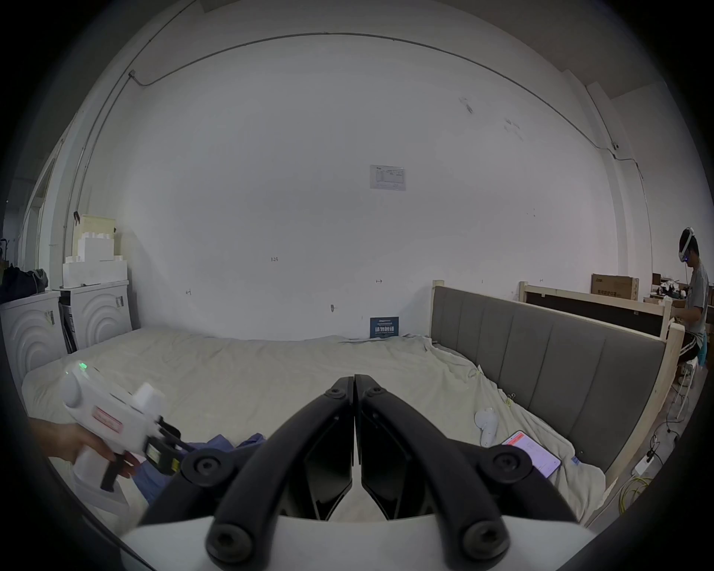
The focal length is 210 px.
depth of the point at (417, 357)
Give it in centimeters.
87
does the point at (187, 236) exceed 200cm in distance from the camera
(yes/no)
no
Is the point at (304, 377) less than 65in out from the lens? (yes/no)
yes
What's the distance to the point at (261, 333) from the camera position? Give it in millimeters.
1195
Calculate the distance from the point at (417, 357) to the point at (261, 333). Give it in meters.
0.91
